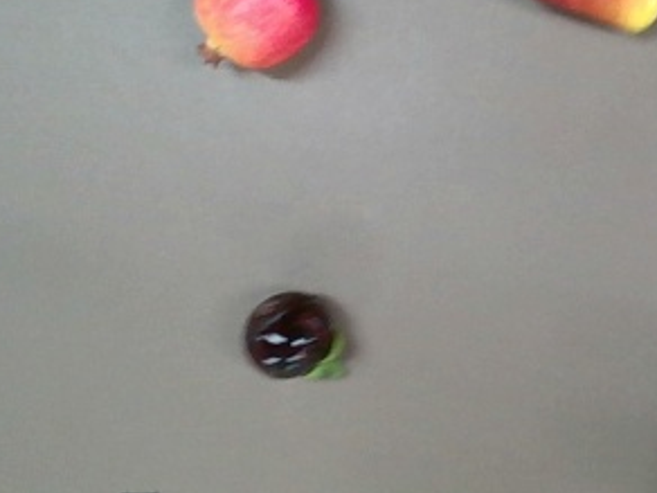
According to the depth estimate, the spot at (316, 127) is 634 mm from the camera.
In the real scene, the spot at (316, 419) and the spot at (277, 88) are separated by 241 mm, point to point.
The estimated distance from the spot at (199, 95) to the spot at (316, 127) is 89 mm.
